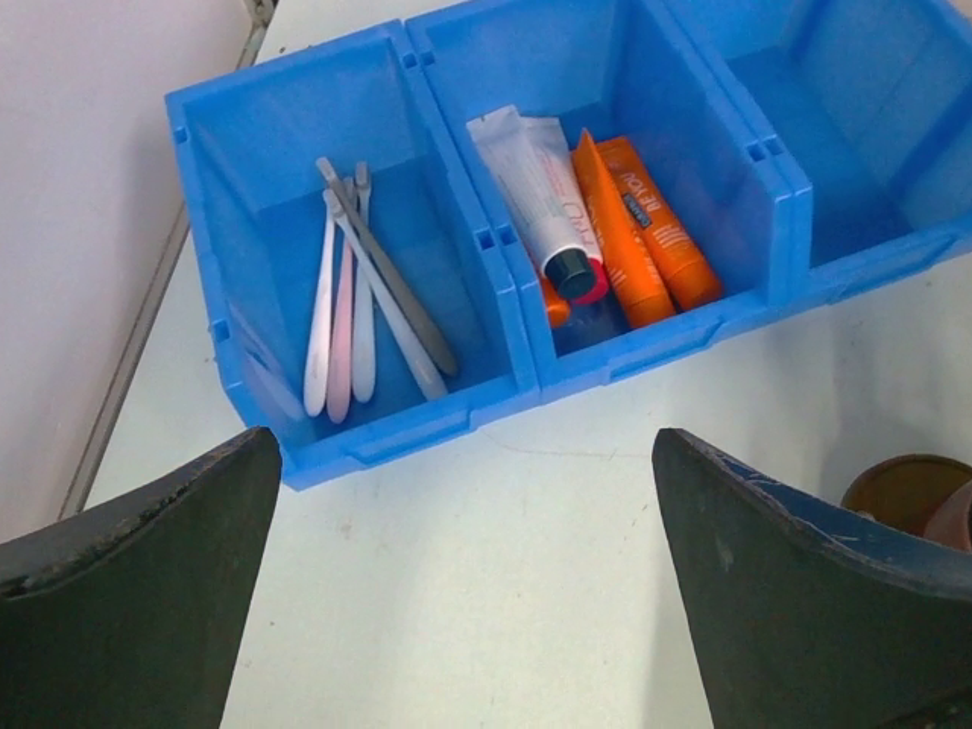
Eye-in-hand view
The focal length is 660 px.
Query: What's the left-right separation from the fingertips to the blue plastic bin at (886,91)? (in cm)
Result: Approximately 27.9 cm to the right.
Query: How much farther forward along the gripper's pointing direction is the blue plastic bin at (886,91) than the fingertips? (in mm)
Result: Still 335 mm.
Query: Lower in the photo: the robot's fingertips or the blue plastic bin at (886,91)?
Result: In the photo, the robot's fingertips appear lower than the blue plastic bin at (886,91).
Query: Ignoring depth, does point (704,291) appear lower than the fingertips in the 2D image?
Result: No.
